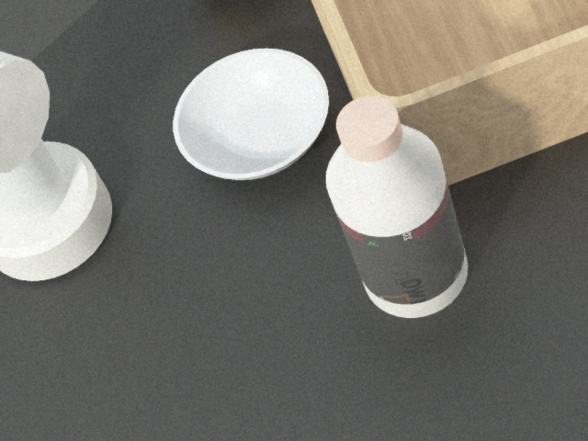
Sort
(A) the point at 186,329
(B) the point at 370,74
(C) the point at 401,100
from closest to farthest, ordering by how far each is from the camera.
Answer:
(C) the point at 401,100
(A) the point at 186,329
(B) the point at 370,74

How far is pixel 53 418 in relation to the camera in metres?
0.799

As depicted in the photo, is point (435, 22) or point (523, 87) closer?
point (523, 87)

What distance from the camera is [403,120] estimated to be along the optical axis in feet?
2.509

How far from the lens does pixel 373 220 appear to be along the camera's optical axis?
700mm

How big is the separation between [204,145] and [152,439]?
0.189 metres

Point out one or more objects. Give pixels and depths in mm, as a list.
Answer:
- bottle (396, 210): 696 mm

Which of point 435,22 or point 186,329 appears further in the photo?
point 435,22

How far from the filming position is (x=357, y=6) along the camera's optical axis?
0.907m

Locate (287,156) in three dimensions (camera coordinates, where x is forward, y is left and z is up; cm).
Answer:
(85.2, 0.4, 3.8)

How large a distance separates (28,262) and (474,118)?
0.886 feet

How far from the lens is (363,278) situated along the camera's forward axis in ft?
2.533

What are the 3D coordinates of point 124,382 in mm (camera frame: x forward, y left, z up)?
(800, 95, -91)

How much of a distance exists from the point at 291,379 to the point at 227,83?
0.675ft

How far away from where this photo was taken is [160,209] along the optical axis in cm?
86.0

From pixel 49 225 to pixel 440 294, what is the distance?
0.233 meters

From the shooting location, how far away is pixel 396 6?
899mm

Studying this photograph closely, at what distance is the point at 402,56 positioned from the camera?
0.876m
